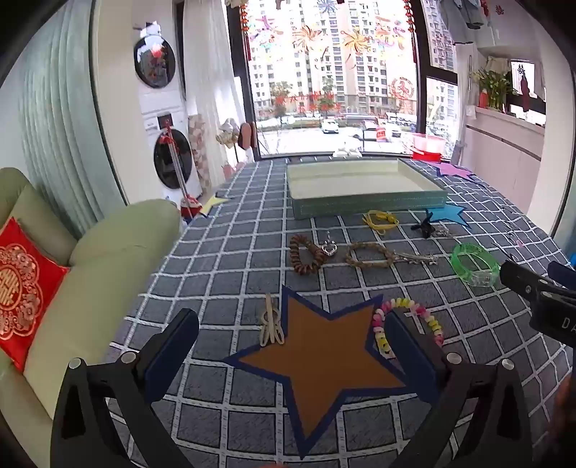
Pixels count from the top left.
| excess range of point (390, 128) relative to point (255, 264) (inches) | 63.6 |
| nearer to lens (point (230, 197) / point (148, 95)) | point (230, 197) |
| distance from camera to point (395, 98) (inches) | 66.4 |
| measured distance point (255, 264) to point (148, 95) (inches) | 64.2 |
